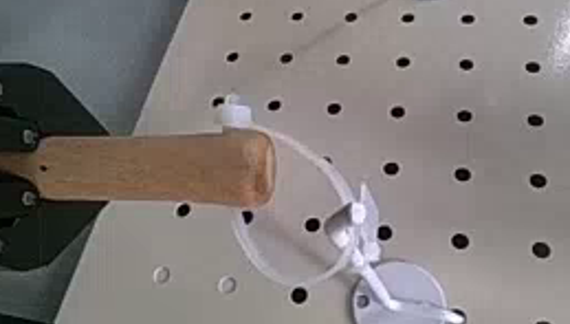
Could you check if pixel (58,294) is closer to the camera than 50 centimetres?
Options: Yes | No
Yes
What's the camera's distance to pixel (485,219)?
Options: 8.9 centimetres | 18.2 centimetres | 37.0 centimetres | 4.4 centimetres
18.2 centimetres
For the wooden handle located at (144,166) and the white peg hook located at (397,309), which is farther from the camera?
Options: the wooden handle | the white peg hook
the white peg hook
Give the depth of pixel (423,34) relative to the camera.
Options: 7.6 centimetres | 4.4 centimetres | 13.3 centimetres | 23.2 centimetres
23.2 centimetres
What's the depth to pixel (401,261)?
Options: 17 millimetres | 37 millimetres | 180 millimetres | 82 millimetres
180 millimetres
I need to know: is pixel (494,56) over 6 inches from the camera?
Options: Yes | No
Yes
